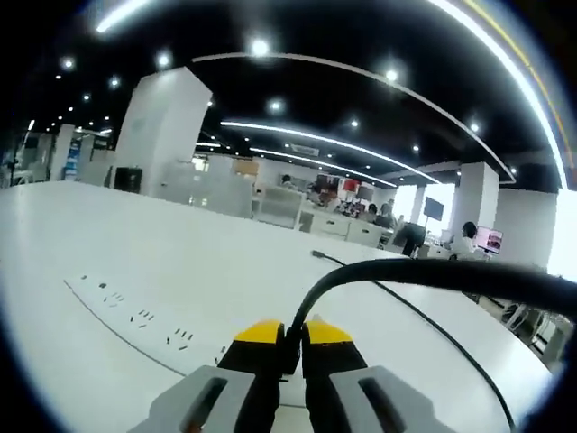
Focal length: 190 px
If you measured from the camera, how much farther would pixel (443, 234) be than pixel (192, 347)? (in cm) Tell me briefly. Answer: 239.6 centimetres farther.
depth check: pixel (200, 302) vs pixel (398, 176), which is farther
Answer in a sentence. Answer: Pixel (398, 176) is farther.
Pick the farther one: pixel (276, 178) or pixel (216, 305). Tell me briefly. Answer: Pixel (276, 178), I'd say.
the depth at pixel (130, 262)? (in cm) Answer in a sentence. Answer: Pixel (130, 262) sits about 19.1 centimetres away.
